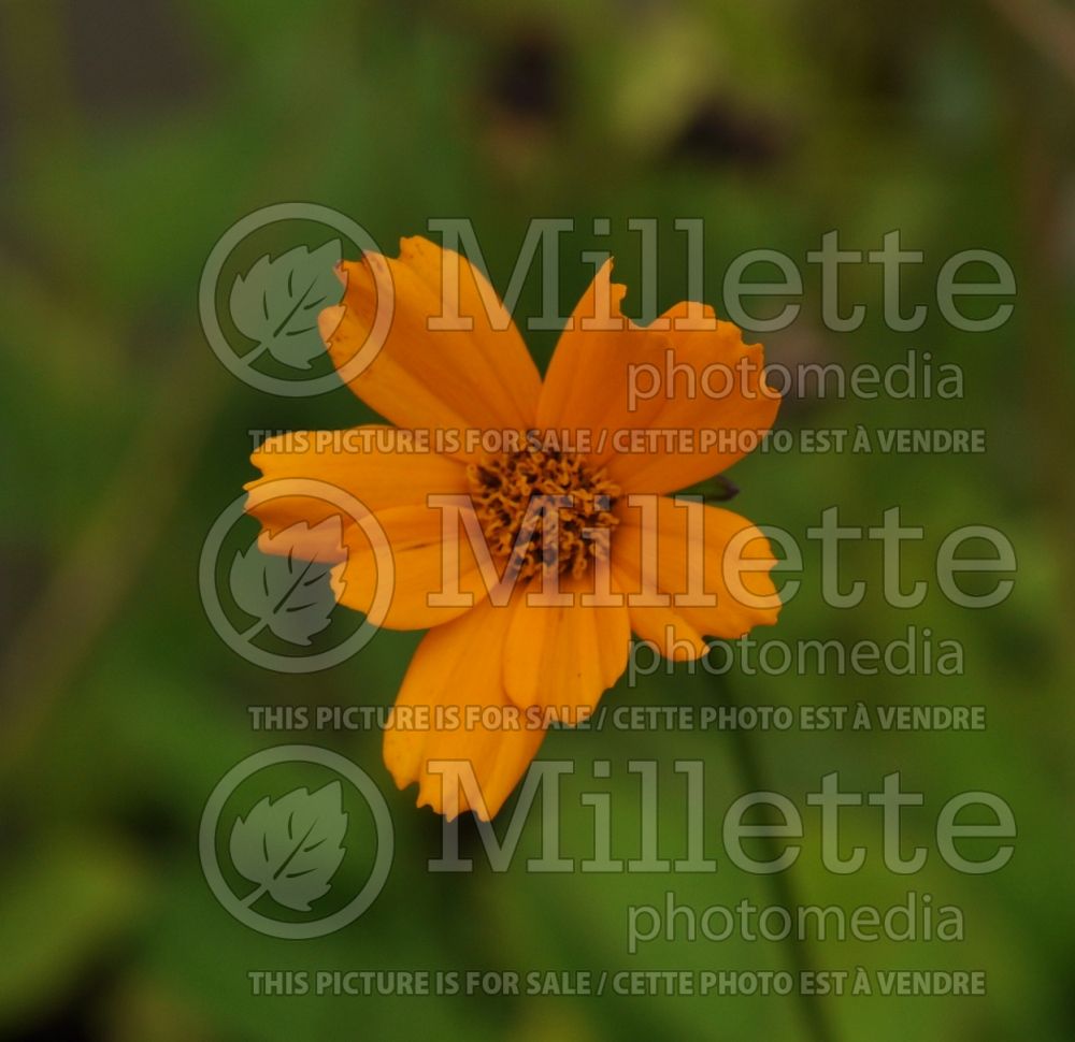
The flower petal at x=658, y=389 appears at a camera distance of 15 cm.
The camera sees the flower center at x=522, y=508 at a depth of 16 cm.
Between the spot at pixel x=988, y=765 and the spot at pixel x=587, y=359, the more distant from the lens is the spot at pixel x=988, y=765.
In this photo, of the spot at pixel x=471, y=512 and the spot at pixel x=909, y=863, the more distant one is the spot at pixel x=909, y=863.
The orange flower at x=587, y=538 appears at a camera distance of 16 cm.
